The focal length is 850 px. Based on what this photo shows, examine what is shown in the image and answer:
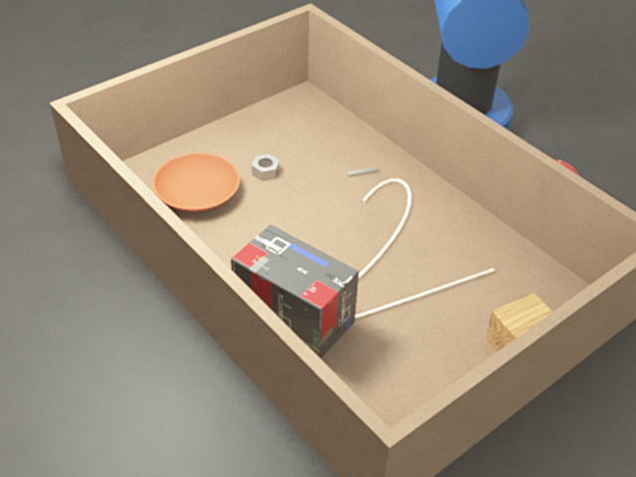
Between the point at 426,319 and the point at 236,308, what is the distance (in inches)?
9.15

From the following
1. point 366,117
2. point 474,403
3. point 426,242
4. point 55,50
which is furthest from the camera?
point 55,50

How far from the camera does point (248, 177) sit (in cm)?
110.9

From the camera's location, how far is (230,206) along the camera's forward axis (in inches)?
42.05

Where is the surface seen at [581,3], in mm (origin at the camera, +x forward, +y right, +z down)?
(1468, 455, -405)

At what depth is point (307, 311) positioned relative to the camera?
85.1 cm

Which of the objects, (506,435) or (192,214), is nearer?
(506,435)

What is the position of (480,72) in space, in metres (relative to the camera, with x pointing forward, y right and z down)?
(1.108, 0.212, -0.217)

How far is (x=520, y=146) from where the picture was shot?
980mm

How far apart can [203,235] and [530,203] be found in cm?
39.2

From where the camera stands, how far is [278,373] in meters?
0.811

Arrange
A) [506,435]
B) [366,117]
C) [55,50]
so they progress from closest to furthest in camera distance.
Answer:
[506,435], [366,117], [55,50]

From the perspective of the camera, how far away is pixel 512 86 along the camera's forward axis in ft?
4.199

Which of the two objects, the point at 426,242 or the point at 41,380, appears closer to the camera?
the point at 41,380

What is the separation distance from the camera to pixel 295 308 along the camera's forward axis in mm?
861

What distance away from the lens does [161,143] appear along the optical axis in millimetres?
1153

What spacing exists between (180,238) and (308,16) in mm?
473

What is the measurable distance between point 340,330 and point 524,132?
0.467 m

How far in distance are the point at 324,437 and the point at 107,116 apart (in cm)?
51.4

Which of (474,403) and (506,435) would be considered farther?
(506,435)

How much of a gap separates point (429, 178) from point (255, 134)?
24.8 cm

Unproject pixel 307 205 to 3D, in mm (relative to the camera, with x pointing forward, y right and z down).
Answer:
(1073, -13, -42)

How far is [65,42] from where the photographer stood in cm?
133.7
